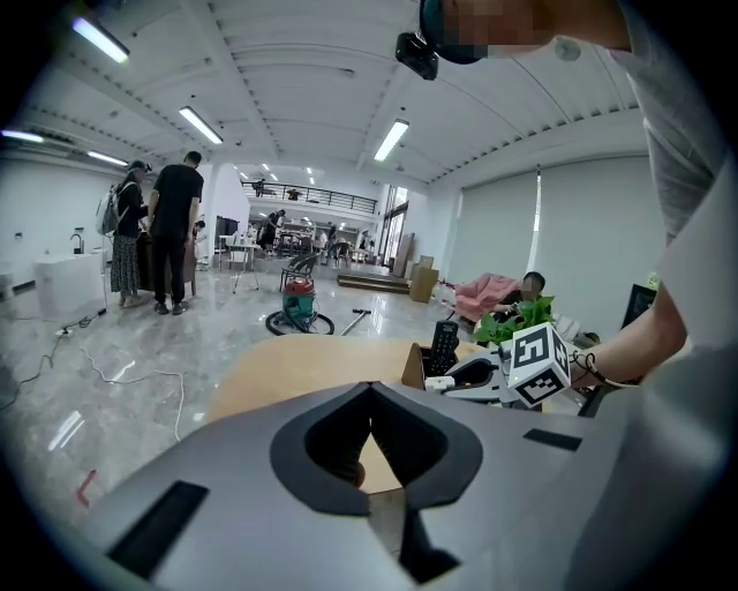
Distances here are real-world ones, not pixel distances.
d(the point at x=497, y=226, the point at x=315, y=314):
3.07m
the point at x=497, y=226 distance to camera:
2.36m
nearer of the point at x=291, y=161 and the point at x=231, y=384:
The point at x=231, y=384
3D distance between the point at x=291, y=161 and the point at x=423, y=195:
3.39m
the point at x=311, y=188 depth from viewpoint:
4.30m
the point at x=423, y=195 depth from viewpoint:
4.12m
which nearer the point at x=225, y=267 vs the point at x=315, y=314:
The point at x=315, y=314
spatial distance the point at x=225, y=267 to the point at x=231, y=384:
4.59m
